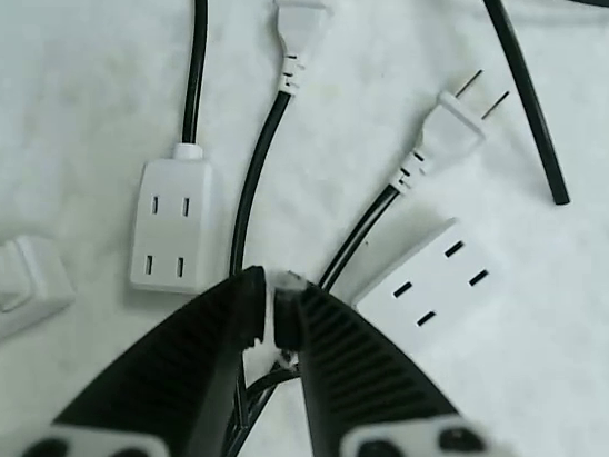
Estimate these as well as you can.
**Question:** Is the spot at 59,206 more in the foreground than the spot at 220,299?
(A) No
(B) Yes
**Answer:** A

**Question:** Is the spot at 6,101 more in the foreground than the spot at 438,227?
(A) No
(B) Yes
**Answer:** A

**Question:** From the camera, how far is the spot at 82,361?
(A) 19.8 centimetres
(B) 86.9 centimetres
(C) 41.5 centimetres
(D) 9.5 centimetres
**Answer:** A

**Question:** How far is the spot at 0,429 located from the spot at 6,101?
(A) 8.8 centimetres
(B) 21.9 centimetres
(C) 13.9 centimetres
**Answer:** C

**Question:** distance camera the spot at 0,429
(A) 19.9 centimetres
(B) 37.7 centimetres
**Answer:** A

